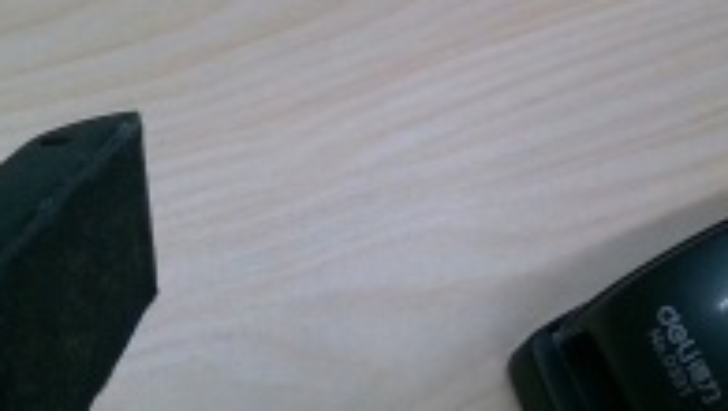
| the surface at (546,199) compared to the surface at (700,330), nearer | the surface at (700,330) |
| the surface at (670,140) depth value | 24.9 cm |
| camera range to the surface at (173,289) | 20.9 cm |
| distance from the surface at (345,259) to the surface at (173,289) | 4.4 cm |
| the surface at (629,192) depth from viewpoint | 23.8 cm |
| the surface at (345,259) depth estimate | 21.8 cm |
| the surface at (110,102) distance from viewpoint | 23.5 cm |
